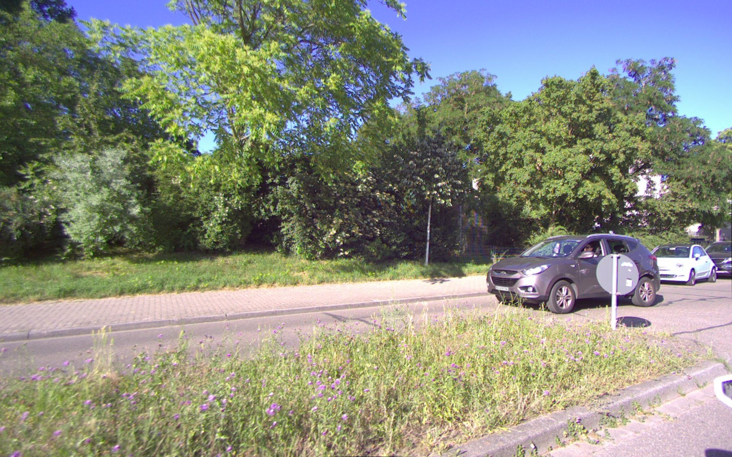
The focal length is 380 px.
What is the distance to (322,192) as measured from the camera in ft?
46.8

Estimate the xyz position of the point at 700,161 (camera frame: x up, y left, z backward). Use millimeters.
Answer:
(3875, -19149, -21654)

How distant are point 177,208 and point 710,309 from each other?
14.7 metres

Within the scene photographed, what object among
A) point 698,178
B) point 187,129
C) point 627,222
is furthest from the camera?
point 627,222

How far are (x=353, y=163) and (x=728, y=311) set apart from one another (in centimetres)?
1128

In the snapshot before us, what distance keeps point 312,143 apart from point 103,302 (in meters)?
6.49

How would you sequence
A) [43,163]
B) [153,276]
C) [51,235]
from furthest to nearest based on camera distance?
[43,163], [51,235], [153,276]

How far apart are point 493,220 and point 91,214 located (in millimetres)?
21526

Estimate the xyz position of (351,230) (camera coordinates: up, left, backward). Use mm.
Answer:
(38, 662, -14516)

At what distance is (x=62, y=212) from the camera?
35.3 ft

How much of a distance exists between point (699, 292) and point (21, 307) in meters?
16.8

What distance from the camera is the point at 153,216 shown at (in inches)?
488

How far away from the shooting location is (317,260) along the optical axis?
14060 mm

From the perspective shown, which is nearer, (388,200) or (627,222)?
(388,200)

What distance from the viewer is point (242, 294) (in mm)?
9496

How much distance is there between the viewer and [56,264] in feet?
36.7

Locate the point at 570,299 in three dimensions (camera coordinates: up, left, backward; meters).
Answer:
(-1.42, -4.37, -8.12)

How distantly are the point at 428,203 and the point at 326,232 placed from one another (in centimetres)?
465

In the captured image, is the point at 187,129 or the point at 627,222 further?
the point at 627,222

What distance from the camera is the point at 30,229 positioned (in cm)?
1133

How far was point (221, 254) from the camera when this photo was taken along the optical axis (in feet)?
43.7

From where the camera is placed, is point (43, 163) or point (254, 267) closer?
point (254, 267)

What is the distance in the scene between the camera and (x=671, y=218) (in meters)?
22.3
